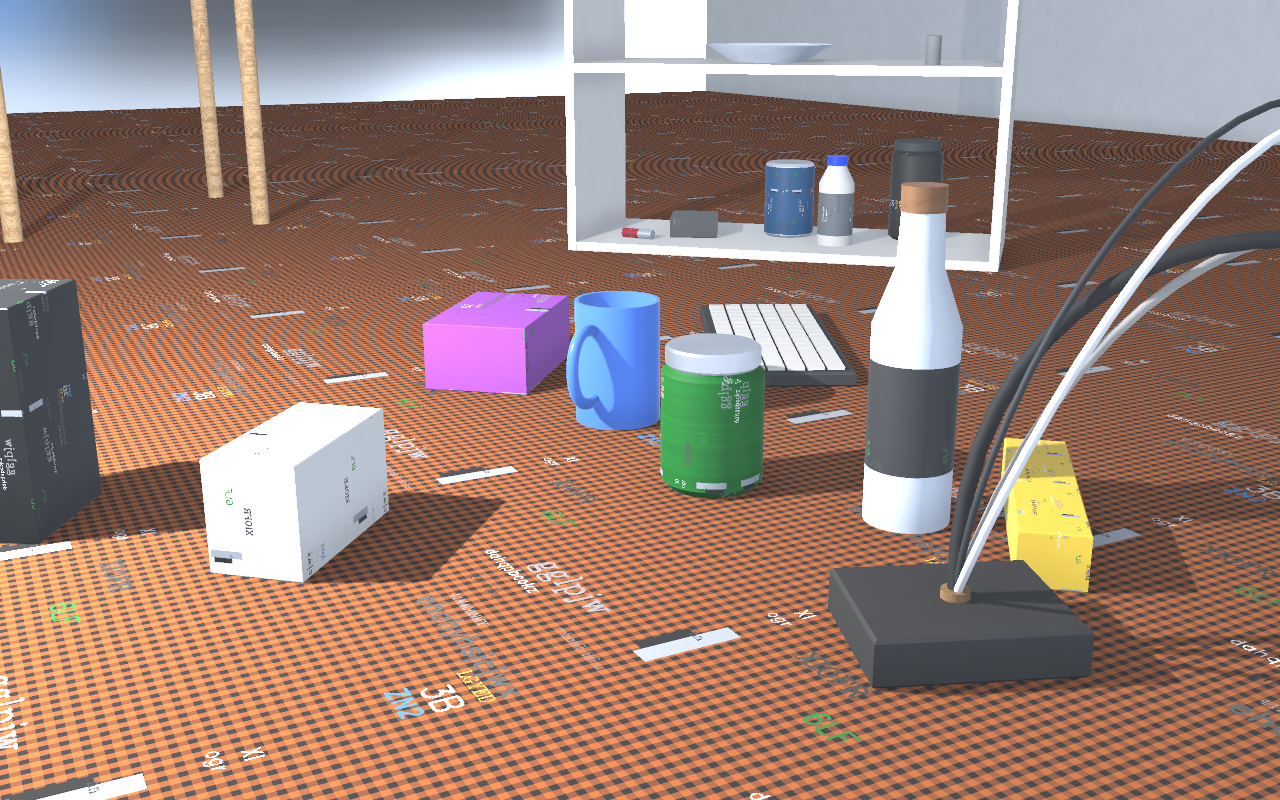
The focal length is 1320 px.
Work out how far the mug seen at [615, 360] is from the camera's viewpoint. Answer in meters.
1.094 m
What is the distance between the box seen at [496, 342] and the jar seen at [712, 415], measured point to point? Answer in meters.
0.336 m
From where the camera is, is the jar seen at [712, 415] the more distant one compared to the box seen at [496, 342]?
no
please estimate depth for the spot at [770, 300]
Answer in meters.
1.613 m
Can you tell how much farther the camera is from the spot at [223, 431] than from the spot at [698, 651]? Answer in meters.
0.384 m
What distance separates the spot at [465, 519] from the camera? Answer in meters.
0.916 m
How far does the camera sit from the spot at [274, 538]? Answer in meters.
0.809 m
